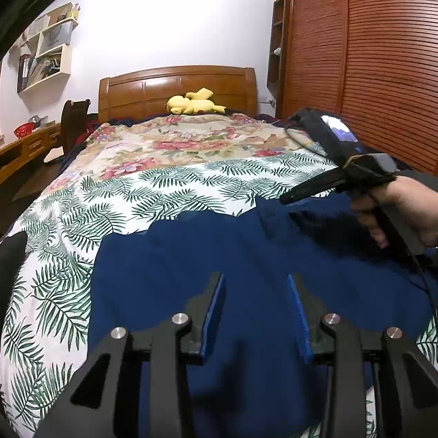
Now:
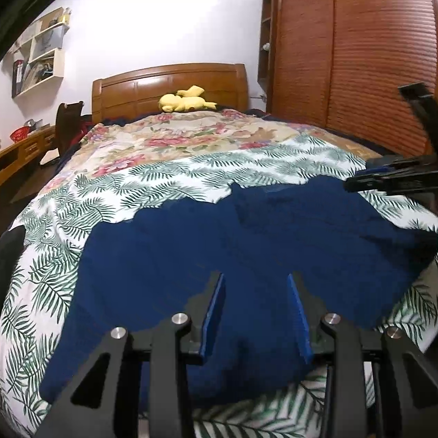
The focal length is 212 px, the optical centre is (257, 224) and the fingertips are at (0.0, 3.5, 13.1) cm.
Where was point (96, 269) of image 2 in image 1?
[107, 282]
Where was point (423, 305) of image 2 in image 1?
out of view
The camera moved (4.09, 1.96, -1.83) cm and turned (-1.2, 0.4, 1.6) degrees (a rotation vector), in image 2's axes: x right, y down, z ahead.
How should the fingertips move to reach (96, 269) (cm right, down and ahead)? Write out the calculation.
Same point in image 1: (107, 282)
Lens distortion: too large to triangulate
Depth by eye ~ 20.2 cm
Right of the camera ~ -19.9 cm
Down from the camera ~ 5.6 cm
Offset = (right, down, depth) - fingertips = (-19.9, 5.6, 20.2) - (0.0, 3.5, 13.1) = (-19.9, 2.1, 7.1) cm
If I closed now, would that point be between the fingertips? no
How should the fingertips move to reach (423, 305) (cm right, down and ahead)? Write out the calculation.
Same point in image 1: out of view, so can't triangulate
Depth by eye ~ 21.1 cm
Right of the camera ~ 23.0 cm
Down from the camera ~ 11.3 cm
Offset = (right, down, depth) - fingertips = (23.0, 11.3, 21.1) - (0.0, 3.5, 13.1) = (23.0, 7.8, 8.0) cm
If I closed now, would that point be between the fingertips? no
